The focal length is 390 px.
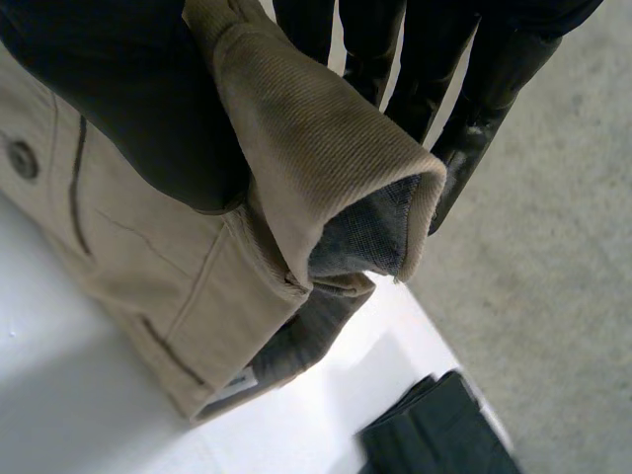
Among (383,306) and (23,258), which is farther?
(383,306)

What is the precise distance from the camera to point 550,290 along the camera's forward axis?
649 mm

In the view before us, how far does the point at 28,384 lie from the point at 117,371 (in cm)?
5.1

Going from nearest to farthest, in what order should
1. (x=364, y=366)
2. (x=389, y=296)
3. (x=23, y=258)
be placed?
(x=23, y=258), (x=364, y=366), (x=389, y=296)

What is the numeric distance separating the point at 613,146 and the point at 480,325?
358 millimetres

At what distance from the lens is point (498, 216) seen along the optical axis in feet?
2.195

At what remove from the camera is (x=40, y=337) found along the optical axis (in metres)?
0.242

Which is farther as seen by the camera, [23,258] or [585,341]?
[585,341]

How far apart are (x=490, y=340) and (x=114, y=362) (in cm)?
64.7

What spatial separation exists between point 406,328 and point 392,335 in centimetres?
5.5

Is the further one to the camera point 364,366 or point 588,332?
point 588,332

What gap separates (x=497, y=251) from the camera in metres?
0.678

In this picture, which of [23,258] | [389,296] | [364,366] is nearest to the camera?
[23,258]

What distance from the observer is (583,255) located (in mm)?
619

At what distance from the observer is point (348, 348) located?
0.462 metres

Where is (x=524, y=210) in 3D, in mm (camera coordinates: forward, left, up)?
(648, -356, 38)

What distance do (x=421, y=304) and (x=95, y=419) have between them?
0.580 meters

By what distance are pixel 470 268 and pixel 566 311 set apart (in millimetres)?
164

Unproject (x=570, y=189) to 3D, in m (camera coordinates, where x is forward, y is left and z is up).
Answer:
(0.614, -0.410, 0.071)

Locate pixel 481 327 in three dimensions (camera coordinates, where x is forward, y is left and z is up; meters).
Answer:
(0.710, -0.310, -0.172)

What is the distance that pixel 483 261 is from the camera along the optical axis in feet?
2.269

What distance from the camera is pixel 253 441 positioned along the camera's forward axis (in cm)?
30.3

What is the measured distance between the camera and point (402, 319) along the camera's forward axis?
617 mm
